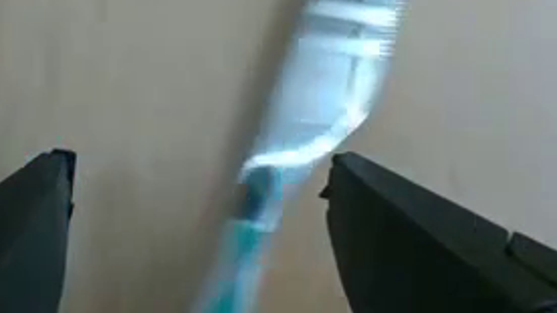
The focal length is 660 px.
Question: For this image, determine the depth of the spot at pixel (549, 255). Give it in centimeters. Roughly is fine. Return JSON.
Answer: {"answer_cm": 8}

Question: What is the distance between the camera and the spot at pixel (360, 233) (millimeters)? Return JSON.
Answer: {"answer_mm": 99}

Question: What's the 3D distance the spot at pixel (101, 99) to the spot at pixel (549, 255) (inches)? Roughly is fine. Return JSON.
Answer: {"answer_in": 3}

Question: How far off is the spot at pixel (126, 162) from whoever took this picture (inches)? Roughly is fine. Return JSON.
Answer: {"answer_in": 5}

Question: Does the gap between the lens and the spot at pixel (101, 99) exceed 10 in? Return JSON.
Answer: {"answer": false}

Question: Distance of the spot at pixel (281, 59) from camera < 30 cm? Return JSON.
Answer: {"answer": true}

